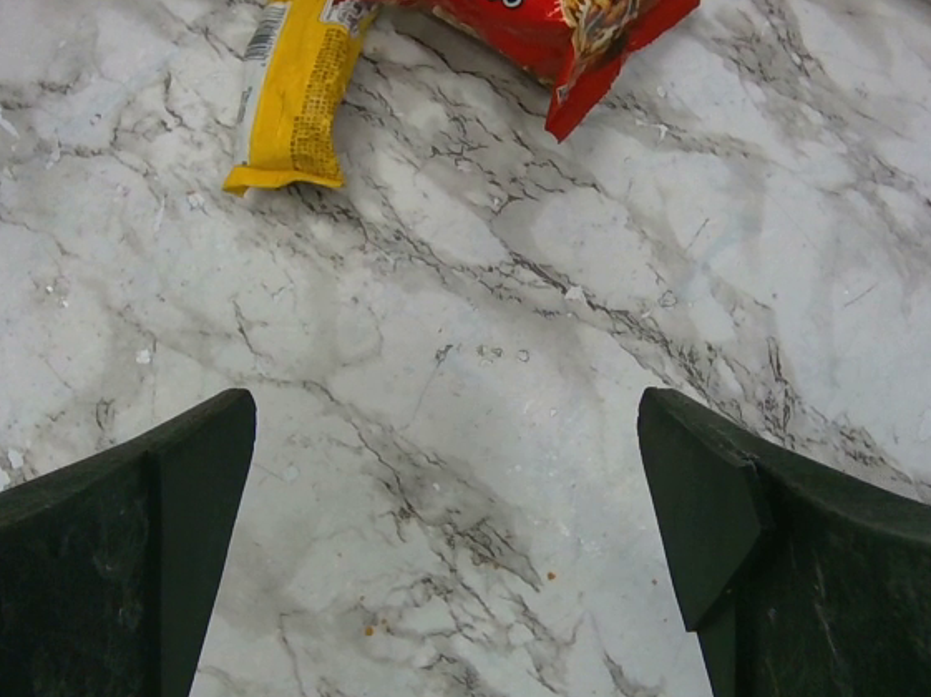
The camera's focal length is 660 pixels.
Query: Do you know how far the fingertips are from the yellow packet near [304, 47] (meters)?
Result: 0.193 m.
